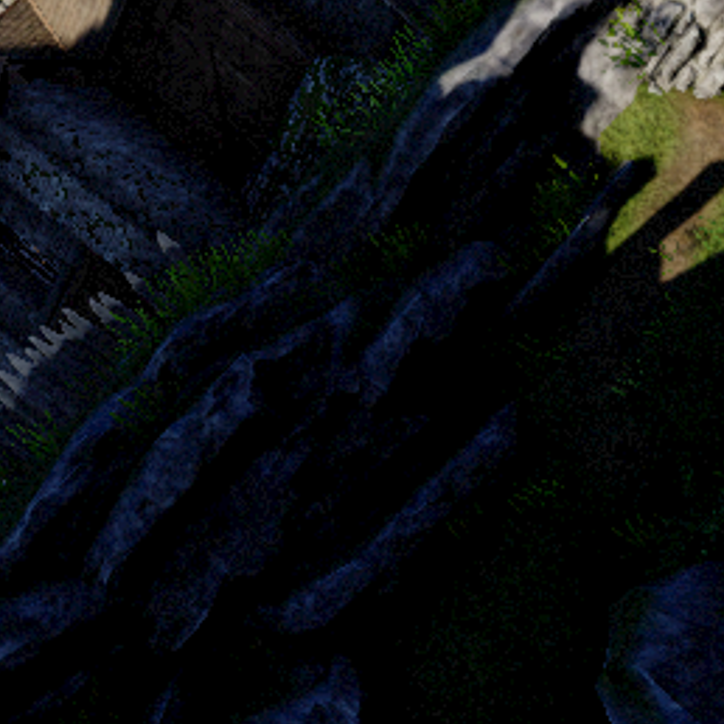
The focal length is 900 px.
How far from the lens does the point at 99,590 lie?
966cm

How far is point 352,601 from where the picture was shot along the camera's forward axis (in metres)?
9.89

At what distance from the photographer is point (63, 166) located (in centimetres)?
1849

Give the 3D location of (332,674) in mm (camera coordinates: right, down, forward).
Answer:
(-307, 3355, 9128)

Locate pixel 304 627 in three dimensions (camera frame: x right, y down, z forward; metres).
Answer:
(-0.65, 3.08, 9.95)

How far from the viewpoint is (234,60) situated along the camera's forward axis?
65.9 ft

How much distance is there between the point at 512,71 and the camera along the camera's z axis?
1256 centimetres

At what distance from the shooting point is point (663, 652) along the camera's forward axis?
22.3 feet

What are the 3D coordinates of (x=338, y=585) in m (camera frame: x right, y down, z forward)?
(-0.25, 2.55, 9.82)

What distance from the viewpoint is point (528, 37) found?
12.5 m

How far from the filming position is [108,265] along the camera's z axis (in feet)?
61.9

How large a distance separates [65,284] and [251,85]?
5.57 meters

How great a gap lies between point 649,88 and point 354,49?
36.2 feet

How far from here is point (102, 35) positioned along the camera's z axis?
2057 cm

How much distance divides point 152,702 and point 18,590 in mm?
1910
